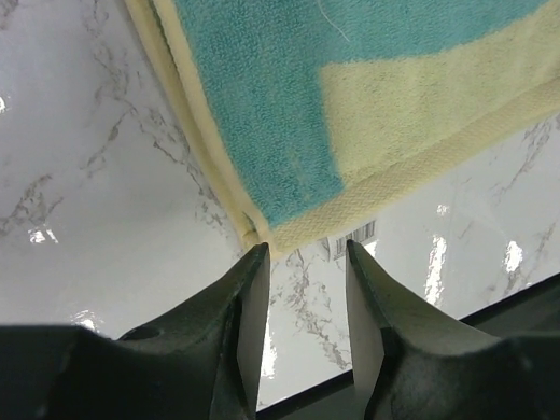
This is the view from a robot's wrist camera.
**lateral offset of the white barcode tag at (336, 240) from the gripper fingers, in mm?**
15 millimeters right, approximately.

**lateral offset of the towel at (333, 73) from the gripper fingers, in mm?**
11 millimeters right, approximately.

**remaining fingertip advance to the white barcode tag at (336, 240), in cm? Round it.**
Looks like 4 centimeters.

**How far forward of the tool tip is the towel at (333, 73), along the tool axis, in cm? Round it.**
About 6 centimeters.

